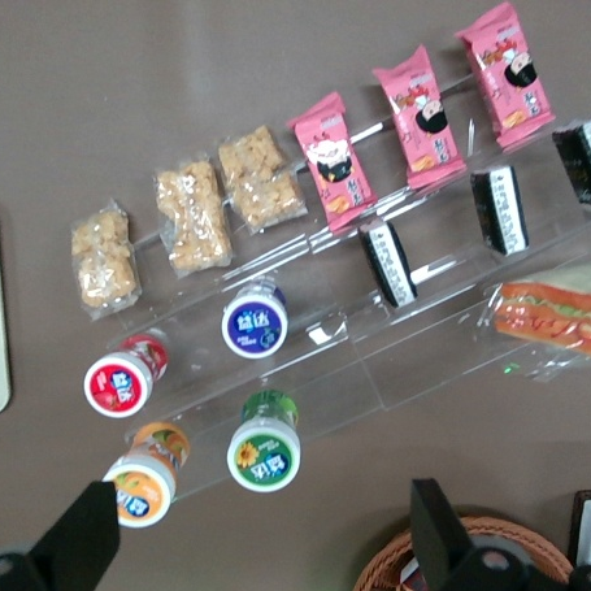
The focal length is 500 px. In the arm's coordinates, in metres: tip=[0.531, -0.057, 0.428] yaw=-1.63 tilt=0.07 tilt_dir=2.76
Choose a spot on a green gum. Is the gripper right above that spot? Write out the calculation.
Green gum: pixel (264, 448)
Spot straight below the gripper: (302, 285)
Error right in the image ≈ -0.025 m
Error up in the image ≈ -0.090 m
Image right, in the arm's axes = (cos(yaw), sin(yaw)) = (cos(-1.63), sin(-1.63)) = (-0.059, -0.998)
Image up, in the arm's axes = (-sin(yaw), cos(yaw)) = (0.998, -0.059)
Move = error right × image right + error up × image up = -0.025 × (-0.059, -0.998) + (-0.090) × (0.998, -0.059) = (-0.088, 0.030) m
Target = tip + move = (0.531, -0.057) + (-0.088, 0.030) = (0.443, -0.027) m
Length of the move = √((-0.088)² + 0.030²) = 0.093 m
Lined up (within 0.02 m)? 0.093 ≥ 0.02, so no
